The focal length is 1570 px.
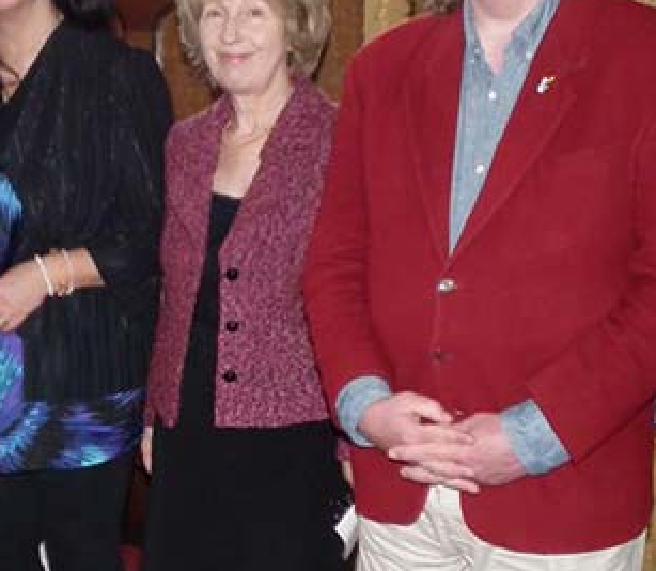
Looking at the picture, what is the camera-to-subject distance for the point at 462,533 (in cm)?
199

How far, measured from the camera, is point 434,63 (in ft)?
6.77

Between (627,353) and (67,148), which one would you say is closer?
(627,353)

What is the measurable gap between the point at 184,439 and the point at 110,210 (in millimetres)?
418

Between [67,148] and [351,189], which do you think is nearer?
[351,189]

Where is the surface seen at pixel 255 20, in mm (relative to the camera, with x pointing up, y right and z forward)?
(405, -111, 2440)

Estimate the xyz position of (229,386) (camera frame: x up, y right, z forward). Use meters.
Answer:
(-0.15, -0.15, 2.42)

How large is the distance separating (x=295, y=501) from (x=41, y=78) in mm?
811

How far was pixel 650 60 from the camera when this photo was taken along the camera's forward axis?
1898 mm

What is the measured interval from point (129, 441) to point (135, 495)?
5.02ft

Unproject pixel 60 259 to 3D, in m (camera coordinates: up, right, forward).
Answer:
(0.04, -0.44, 2.59)

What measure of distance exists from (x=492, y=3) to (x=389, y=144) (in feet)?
0.73

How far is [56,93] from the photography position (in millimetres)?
2602

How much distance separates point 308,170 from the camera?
2.42 m

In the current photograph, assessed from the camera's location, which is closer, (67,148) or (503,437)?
(503,437)

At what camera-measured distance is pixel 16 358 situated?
8.58 ft

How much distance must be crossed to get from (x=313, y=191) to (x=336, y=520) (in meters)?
0.52

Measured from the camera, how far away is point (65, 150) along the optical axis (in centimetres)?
260

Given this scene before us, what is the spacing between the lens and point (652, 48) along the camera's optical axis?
6.25 feet

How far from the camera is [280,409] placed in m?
2.42

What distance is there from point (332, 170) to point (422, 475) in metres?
0.48
